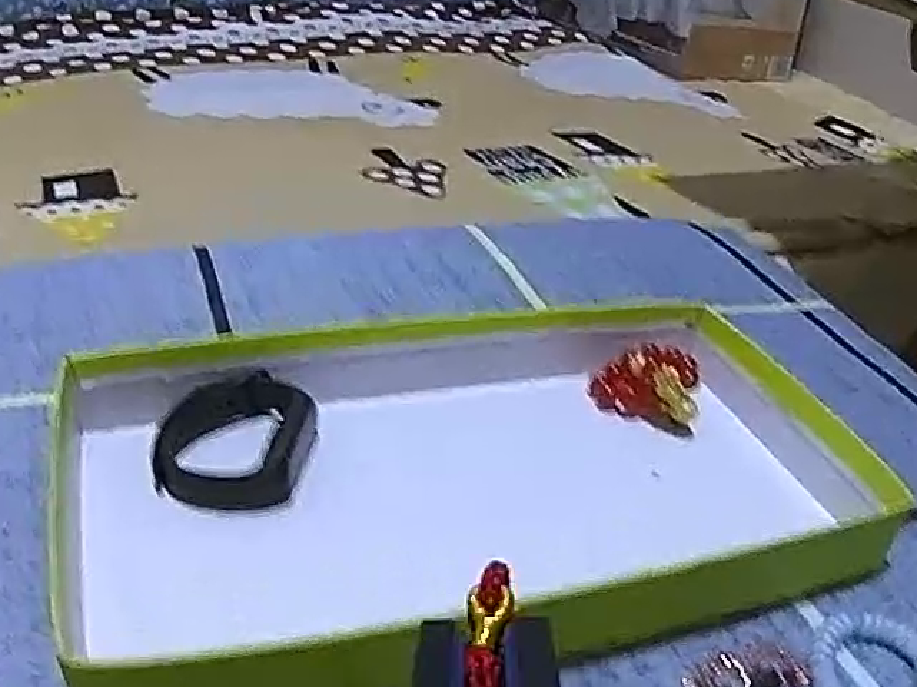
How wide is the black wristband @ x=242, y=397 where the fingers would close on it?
About 58mm.
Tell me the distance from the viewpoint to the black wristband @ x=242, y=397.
About 325mm.
